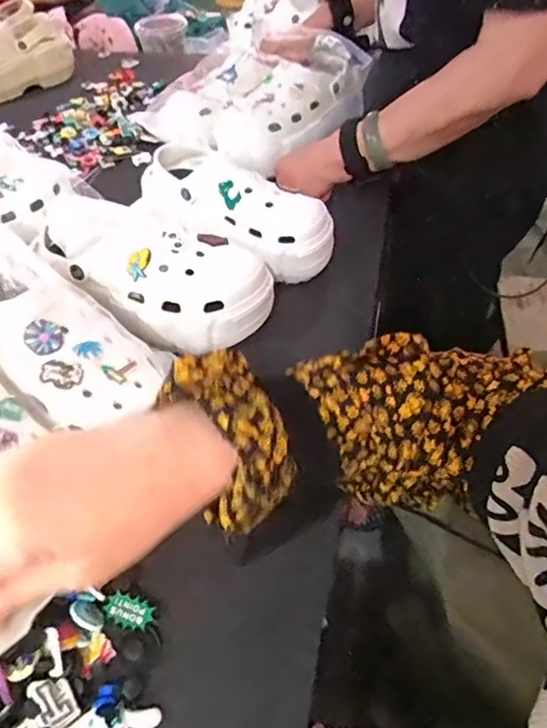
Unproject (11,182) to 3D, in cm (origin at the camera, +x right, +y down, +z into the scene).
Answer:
(-30.9, -21.3, 62.8)

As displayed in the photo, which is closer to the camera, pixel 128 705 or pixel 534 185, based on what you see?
pixel 128 705

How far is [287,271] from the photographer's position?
586 mm

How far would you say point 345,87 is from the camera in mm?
841

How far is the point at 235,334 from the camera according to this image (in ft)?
1.684

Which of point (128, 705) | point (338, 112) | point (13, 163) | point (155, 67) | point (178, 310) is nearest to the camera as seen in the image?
point (128, 705)

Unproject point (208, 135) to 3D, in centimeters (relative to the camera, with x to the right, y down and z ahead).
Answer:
(-9.5, -33.1, 77.1)

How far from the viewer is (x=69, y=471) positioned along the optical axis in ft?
0.737

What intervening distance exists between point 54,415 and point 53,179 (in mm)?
410

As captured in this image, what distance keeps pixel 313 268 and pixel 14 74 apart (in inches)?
32.25

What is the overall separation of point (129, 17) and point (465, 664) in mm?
1722

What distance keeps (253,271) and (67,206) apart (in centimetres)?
20.8

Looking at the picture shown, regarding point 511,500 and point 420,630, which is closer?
point 511,500

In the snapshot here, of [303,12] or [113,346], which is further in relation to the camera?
[303,12]

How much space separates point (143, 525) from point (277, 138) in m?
0.685

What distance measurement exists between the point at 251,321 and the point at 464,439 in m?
0.267

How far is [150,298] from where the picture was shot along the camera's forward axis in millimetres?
504

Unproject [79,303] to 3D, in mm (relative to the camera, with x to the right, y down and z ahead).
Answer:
(-159, -50, 437)

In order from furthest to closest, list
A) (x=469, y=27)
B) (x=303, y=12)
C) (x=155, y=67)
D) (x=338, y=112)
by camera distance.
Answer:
(x=155, y=67)
(x=303, y=12)
(x=338, y=112)
(x=469, y=27)

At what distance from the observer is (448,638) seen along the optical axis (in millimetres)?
593

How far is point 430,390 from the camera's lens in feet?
0.995

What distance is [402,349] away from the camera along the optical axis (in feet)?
1.027

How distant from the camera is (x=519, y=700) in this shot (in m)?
0.554
